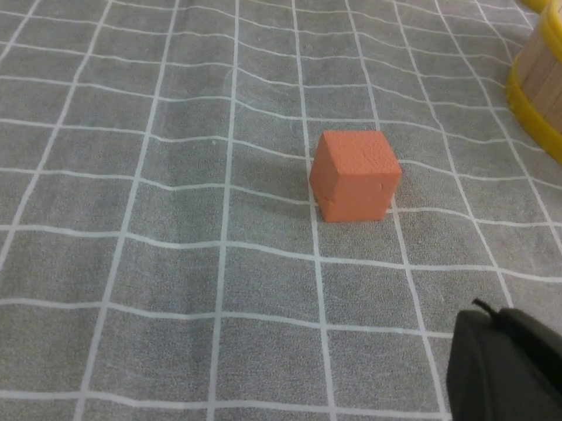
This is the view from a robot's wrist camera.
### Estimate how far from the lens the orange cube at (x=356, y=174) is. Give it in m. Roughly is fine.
About 0.26 m.

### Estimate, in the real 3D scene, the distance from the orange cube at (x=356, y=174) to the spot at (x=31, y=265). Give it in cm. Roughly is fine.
That's roughly 16 cm.

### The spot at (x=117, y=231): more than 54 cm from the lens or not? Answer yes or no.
no

